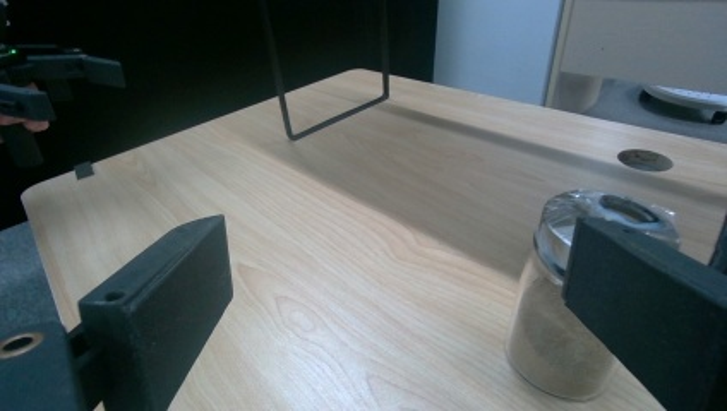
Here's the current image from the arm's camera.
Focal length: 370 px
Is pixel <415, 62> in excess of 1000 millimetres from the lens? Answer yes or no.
Yes
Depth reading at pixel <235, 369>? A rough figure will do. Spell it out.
Two hundred seventy-nine millimetres
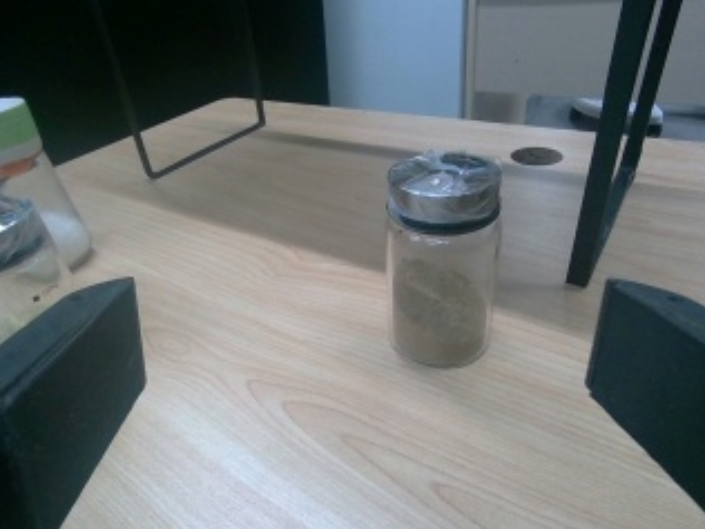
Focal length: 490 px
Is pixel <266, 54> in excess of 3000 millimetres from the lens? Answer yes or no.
No
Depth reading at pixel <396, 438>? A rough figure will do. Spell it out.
Two hundred sixty-eight millimetres
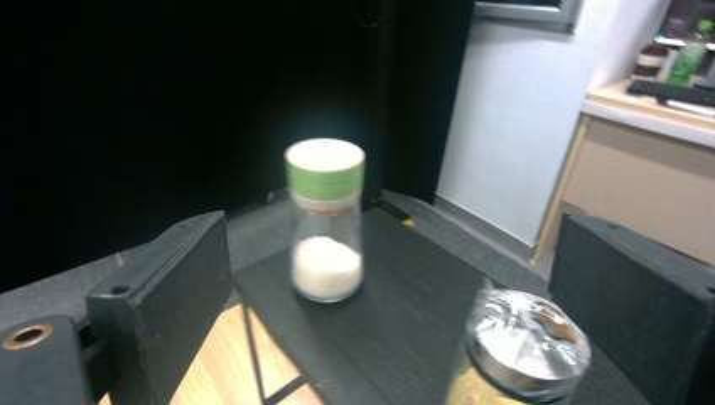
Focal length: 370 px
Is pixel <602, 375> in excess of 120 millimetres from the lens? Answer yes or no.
Yes
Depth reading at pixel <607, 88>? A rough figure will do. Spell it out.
One thousand four hundred fifty-eight millimetres
